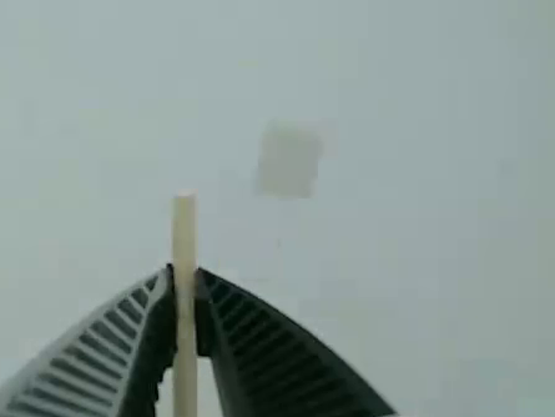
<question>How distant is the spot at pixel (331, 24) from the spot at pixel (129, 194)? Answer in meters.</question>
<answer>0.220 m</answer>
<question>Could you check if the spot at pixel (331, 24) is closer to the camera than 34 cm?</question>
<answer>nope</answer>
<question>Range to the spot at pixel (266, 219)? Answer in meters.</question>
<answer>0.497 m</answer>
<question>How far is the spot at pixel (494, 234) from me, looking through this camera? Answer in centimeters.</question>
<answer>58.3 cm</answer>
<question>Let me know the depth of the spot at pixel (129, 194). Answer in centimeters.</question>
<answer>44.9 cm</answer>
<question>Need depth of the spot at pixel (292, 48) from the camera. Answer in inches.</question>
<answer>18.3 in</answer>
